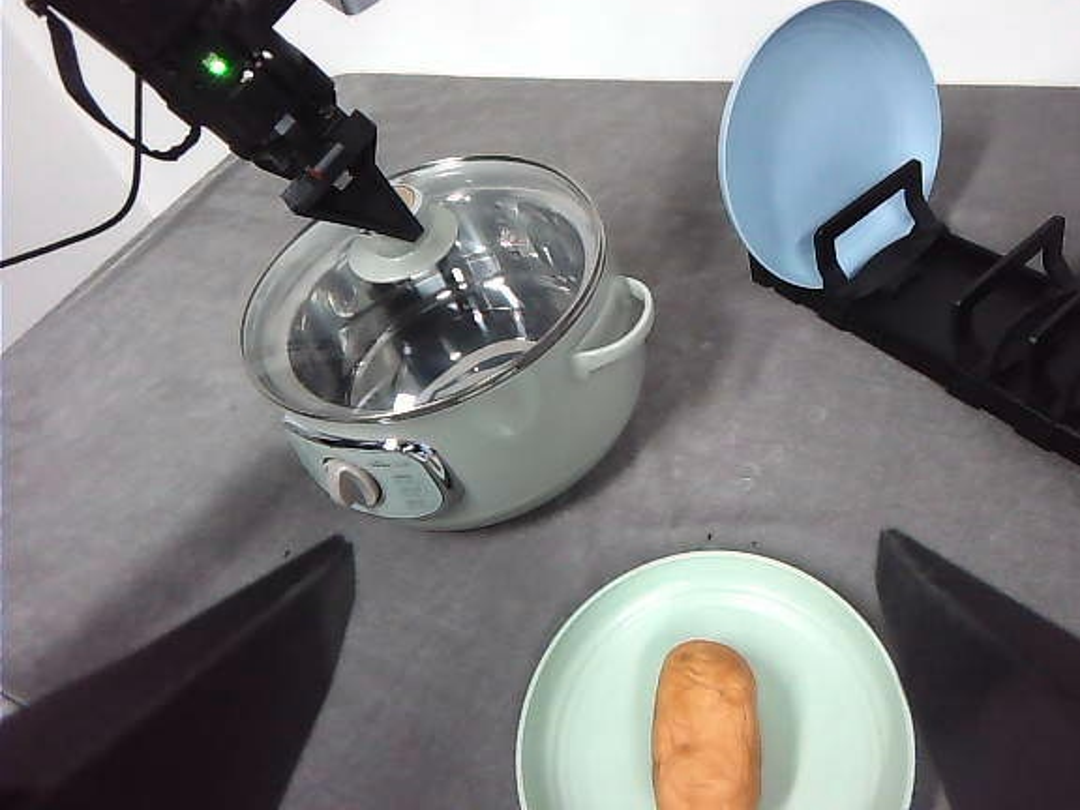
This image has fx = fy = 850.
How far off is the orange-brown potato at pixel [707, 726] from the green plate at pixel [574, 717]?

9.3 cm

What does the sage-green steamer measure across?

22.8 cm

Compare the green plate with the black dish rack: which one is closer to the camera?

The green plate

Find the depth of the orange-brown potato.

40.4 cm

